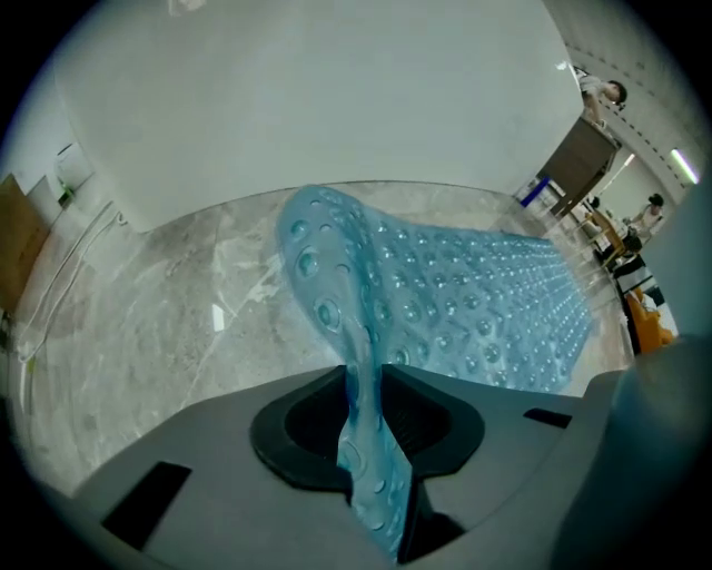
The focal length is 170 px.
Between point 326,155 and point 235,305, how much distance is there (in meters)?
0.277

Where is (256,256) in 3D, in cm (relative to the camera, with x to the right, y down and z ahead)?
(-14.0, -3.7, 20.2)

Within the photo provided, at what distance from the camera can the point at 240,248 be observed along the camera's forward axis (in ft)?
0.666

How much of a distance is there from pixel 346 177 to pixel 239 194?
20.5cm

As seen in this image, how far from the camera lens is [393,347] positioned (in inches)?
7.15

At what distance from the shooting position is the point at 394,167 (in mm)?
319

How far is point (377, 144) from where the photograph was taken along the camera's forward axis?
25.9 cm

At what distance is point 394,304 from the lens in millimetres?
204

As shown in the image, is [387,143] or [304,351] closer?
[304,351]

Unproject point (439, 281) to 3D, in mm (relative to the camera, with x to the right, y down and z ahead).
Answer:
(116, -4, 237)

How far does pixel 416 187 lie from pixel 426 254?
0.215 metres

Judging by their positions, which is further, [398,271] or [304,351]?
[398,271]

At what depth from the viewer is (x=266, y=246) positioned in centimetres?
21.2

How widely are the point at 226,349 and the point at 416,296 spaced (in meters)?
0.235

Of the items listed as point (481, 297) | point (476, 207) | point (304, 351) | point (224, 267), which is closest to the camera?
point (304, 351)

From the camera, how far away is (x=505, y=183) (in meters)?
0.486

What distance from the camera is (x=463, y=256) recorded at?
0.273m

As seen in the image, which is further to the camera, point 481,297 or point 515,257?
point 515,257

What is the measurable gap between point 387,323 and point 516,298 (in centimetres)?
27.7

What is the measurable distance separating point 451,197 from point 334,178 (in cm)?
30.0

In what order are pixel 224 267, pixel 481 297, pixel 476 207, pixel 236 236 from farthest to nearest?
1. pixel 476 207
2. pixel 481 297
3. pixel 236 236
4. pixel 224 267

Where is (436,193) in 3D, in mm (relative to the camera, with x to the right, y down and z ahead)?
(189, -229, 373)

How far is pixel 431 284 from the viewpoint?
0.231m
